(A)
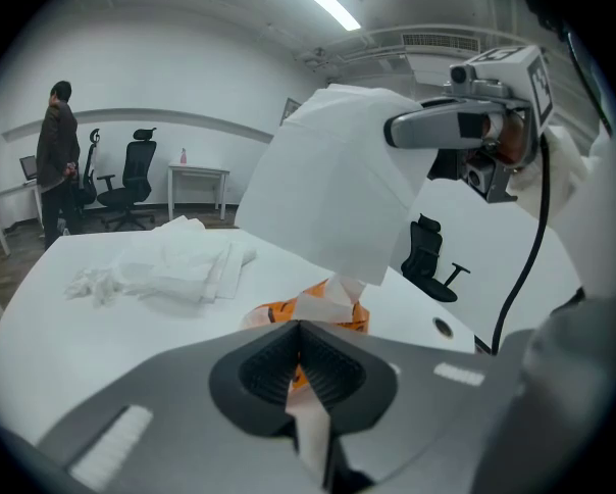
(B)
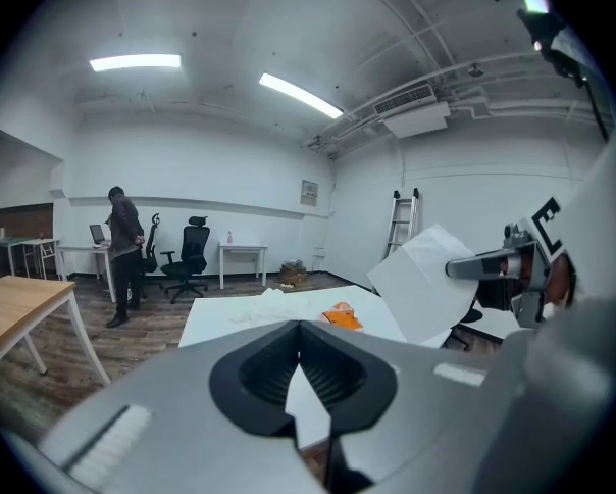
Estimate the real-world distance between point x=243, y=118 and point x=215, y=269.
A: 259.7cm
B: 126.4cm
A
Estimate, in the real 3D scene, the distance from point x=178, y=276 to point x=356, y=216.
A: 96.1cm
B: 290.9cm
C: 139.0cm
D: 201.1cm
B
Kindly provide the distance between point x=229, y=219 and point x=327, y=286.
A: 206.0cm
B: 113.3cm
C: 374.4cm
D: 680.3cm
A
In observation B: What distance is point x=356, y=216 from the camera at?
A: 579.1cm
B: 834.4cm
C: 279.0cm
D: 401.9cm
C
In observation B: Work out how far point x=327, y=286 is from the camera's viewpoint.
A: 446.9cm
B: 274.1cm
B
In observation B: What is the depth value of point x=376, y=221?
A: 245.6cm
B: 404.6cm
A
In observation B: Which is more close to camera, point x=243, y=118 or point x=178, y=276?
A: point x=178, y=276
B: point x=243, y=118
A
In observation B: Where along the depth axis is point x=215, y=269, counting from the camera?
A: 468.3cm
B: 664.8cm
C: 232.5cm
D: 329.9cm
C
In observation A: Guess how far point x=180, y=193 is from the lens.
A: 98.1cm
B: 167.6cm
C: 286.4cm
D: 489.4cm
B
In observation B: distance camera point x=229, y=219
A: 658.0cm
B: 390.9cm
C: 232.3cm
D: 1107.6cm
C
